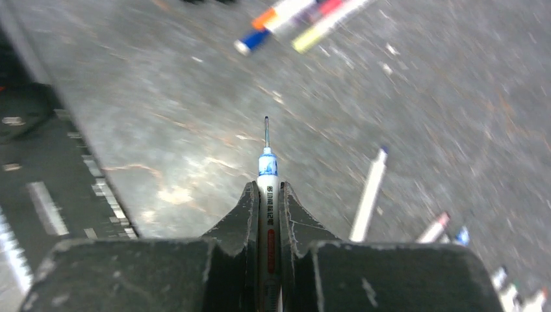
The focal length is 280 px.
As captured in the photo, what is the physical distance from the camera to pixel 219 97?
1.062 ft

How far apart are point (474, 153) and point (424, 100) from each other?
7.6 cm

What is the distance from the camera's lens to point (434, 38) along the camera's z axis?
1.050 feet

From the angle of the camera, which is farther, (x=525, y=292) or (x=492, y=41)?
(x=492, y=41)

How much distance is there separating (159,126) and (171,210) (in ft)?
0.318

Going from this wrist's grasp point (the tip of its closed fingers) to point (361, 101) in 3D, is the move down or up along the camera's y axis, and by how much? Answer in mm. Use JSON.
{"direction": "up", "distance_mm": 79}

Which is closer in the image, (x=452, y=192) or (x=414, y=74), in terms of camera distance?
(x=452, y=192)

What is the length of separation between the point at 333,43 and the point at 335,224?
0.675 feet

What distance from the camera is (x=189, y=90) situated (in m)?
0.327

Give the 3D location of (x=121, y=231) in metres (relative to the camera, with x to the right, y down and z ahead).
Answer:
(-0.166, 0.081, 0.304)

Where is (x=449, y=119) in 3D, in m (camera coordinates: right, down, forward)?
(0.191, -0.040, 0.303)

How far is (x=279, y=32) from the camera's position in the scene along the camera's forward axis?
1.089 ft

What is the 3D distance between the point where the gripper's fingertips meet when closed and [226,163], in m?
0.169

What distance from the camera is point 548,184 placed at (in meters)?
0.286

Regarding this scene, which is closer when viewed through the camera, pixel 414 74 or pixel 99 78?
pixel 414 74

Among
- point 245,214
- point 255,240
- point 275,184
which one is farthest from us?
point 275,184

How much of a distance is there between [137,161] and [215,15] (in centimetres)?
19.8

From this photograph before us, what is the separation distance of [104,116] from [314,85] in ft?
0.814

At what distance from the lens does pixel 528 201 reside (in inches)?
11.21

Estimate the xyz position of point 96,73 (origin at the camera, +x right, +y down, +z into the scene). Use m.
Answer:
(-0.216, -0.102, 0.339)

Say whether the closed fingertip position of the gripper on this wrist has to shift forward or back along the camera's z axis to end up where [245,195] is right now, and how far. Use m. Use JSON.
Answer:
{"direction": "back", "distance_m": 0.032}

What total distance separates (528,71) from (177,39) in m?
0.403

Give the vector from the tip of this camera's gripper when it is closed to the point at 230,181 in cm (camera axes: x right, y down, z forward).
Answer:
(-4.6, 0.9, 15.7)

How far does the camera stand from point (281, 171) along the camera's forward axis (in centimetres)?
30.5

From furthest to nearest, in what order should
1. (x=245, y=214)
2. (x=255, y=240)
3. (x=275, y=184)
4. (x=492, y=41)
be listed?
1. (x=492, y=41)
2. (x=275, y=184)
3. (x=245, y=214)
4. (x=255, y=240)

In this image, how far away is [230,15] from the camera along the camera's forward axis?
0.341m

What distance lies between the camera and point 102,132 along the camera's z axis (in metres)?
0.325
